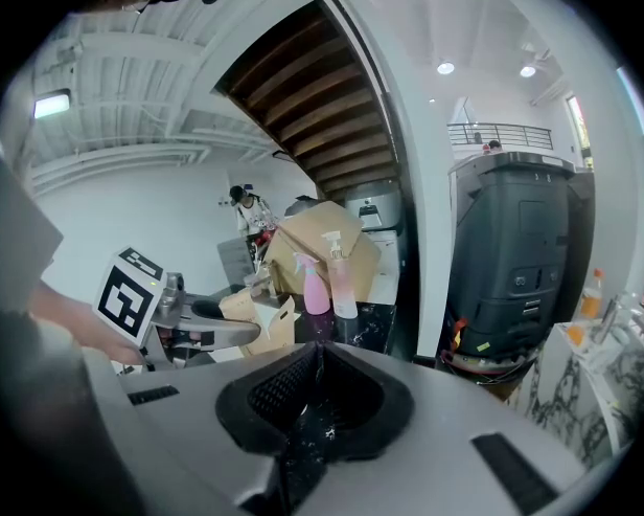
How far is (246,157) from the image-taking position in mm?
2638

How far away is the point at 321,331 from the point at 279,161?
3.986 metres

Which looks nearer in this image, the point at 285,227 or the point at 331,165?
the point at 285,227

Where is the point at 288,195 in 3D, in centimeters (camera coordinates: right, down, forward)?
(-81.9, -151.5, 362.2)

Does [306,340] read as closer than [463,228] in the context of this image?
Yes

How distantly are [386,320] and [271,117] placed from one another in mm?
2223

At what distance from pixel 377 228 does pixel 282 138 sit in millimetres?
1665

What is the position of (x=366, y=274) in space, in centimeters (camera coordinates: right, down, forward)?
(20.4, 7.7, 70.4)

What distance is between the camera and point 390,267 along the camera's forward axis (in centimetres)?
102.7

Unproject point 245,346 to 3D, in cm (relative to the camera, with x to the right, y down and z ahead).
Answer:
(-10.7, 12.3, 19.0)

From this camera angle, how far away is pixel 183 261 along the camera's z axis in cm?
195.5

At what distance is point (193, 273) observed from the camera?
2080 millimetres

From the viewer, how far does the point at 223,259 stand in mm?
1301

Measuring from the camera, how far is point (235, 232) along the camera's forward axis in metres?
2.677

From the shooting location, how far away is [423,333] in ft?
2.125

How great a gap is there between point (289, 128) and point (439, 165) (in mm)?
1945

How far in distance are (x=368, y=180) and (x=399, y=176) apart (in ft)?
1.594

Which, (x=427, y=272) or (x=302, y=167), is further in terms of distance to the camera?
(x=302, y=167)

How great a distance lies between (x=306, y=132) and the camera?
1.660 m

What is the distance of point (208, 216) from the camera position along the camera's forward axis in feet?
7.443

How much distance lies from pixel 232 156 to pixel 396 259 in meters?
3.304

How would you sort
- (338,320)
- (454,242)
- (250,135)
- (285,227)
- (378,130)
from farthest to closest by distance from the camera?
1. (250,135)
2. (378,130)
3. (454,242)
4. (285,227)
5. (338,320)

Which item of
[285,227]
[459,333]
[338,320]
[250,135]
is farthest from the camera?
[250,135]
